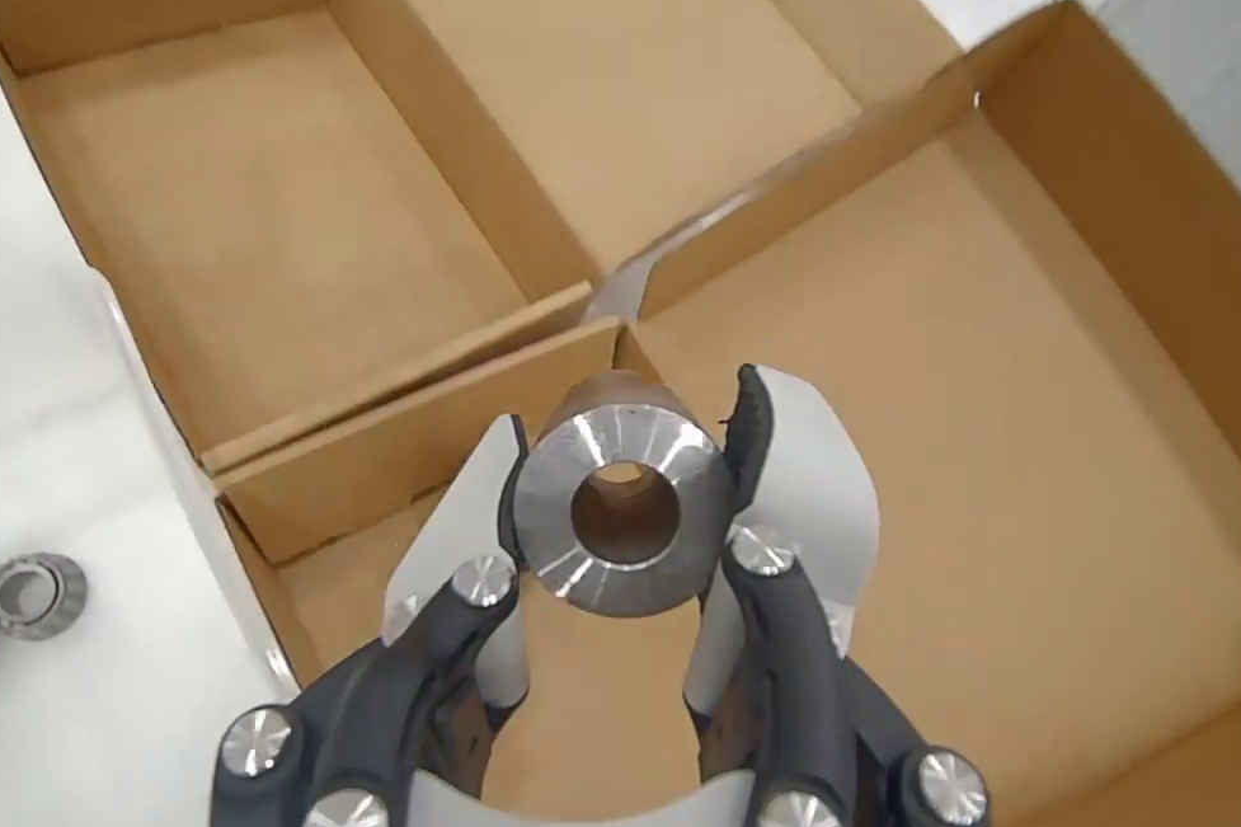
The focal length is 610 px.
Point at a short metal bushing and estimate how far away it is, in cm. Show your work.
Pixel: (37, 596)
Edges: (35, 553), (35, 639)
Size in pixels = 639 - 553 = 86 px
Actual size ≈ 3.7 cm
Depth = focal length × actual size / size in pixels = 610 × 3.7 / 86 = 26.2 cm
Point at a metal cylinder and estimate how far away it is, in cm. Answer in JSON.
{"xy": [601, 460], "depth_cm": 10.7}
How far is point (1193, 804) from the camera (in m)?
0.222
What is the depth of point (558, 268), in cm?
34.9
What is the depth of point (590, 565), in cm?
10.6
